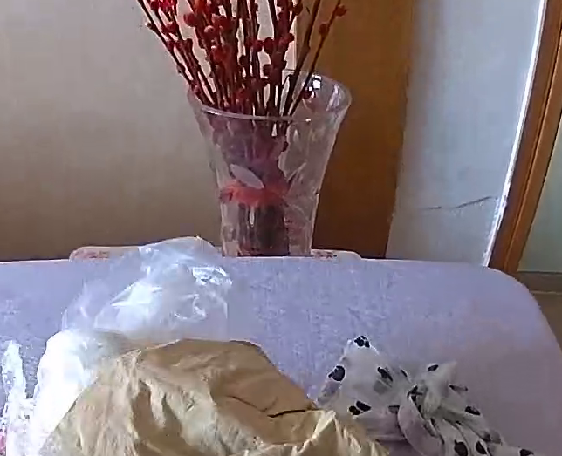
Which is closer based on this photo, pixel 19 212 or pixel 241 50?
pixel 241 50

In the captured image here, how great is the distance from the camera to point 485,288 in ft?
0.949

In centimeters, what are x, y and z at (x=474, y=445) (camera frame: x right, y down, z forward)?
(7.3, 7.7, 17.8)

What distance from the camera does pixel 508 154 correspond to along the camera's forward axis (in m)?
0.822

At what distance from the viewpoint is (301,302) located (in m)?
0.275

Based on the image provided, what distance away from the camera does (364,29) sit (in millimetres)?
696

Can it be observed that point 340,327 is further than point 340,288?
No

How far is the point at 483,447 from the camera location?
7.02 inches

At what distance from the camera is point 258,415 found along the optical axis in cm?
13.0

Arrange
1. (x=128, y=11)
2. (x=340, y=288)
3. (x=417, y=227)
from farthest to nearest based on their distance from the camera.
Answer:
(x=417, y=227)
(x=128, y=11)
(x=340, y=288)

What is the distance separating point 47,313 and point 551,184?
3.989 feet

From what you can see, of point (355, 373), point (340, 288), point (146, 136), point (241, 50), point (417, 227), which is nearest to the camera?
point (355, 373)

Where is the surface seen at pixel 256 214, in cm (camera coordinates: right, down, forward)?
(-2.2, -1.2, 47.4)

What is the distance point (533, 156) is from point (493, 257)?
0.211 m

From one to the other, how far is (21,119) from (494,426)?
0.796 meters

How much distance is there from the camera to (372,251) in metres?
0.898

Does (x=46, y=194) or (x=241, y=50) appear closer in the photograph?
(x=241, y=50)

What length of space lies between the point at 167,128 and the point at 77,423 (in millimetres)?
711

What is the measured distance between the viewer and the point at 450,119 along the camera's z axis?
0.791m

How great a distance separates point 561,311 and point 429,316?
4.061ft

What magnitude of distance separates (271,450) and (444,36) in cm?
73.0

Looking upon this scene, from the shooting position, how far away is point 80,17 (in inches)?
27.41

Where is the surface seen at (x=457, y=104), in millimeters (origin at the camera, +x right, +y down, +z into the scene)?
(266, -197, 780)
